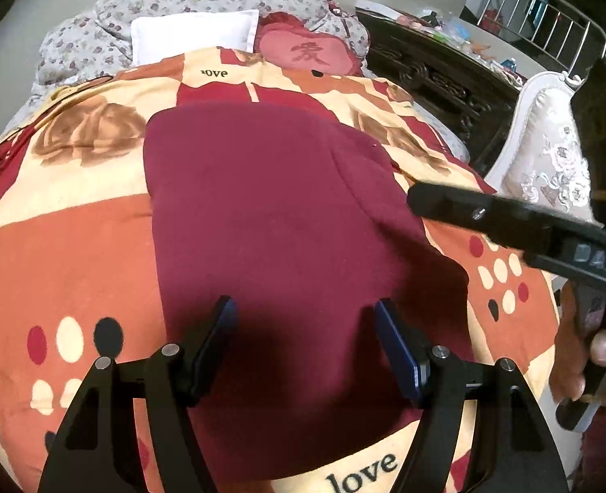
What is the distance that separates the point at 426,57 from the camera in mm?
767

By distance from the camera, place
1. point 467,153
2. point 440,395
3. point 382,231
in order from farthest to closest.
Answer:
1. point 467,153
2. point 382,231
3. point 440,395

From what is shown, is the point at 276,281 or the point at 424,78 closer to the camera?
the point at 276,281

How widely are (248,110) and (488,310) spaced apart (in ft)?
1.187

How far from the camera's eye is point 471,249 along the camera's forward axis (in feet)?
0.978

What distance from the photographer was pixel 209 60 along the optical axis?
37.2cm

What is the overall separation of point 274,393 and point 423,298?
0.092 m

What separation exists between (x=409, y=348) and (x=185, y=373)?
7.3 cm

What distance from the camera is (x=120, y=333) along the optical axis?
131 mm

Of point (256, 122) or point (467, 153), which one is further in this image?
point (467, 153)

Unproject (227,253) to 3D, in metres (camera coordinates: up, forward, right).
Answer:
(-0.004, 0.126, -0.040)

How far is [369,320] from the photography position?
119mm

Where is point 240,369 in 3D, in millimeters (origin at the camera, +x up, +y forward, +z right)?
(-55, 100, -28)

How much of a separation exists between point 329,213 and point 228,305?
0.260 feet

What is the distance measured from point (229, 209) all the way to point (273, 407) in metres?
0.105

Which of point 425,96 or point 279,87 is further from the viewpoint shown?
point 425,96

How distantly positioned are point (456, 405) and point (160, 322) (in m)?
0.171

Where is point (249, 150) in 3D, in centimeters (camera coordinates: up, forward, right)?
(6.3, 15.2, -3.5)

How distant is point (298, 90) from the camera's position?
0.432m

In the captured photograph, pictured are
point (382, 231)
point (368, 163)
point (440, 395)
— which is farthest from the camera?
point (368, 163)

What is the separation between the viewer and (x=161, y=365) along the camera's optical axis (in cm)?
6.3

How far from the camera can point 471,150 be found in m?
0.785

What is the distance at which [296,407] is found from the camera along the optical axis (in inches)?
3.70
